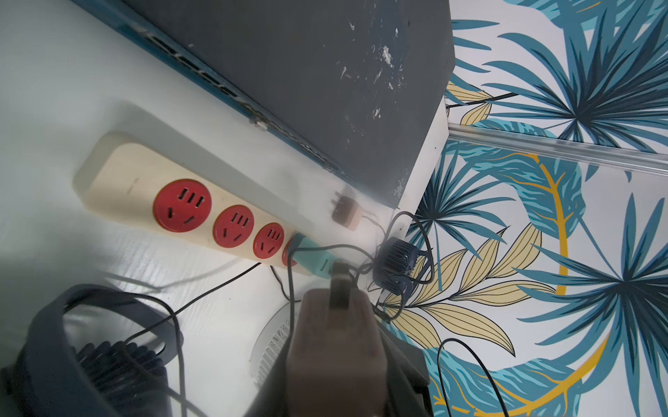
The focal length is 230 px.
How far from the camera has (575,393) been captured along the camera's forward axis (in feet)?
1.629

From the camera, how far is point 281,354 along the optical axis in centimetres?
7.9

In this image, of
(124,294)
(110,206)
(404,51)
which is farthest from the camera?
(404,51)

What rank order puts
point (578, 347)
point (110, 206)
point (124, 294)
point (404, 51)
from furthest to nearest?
point (578, 347), point (404, 51), point (124, 294), point (110, 206)

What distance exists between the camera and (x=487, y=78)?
1.733ft

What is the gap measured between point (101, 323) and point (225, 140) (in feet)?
0.521

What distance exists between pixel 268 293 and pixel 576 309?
683 millimetres

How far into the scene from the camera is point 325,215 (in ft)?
1.162

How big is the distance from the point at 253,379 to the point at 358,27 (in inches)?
16.85

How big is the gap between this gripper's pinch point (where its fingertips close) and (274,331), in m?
0.261

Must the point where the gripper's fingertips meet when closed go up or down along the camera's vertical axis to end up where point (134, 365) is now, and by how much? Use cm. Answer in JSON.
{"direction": "down", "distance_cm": 5.1}

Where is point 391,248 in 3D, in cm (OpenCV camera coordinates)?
(14.4, 9.7, 58.2)

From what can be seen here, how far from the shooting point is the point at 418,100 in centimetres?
37.3

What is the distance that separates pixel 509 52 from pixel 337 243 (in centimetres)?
48.0

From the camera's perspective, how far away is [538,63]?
44.8 centimetres

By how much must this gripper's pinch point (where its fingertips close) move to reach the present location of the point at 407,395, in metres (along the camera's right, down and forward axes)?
(0.020, -0.003, -0.033)

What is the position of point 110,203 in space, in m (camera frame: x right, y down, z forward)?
(-0.128, -0.002, 0.134)

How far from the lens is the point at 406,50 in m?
0.300

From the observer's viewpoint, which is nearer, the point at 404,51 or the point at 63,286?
the point at 63,286

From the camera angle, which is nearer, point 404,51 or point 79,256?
point 79,256

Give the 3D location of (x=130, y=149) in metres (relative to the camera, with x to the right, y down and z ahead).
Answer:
(-0.116, -0.031, 0.134)

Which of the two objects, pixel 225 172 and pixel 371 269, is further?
pixel 371 269

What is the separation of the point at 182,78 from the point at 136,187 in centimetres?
7.9

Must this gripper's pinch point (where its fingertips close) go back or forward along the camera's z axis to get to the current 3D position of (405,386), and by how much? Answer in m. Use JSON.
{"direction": "back", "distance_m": 0.030}

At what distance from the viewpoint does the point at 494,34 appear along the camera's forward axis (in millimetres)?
433

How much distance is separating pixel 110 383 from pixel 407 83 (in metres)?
0.409

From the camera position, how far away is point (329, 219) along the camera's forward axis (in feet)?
1.191
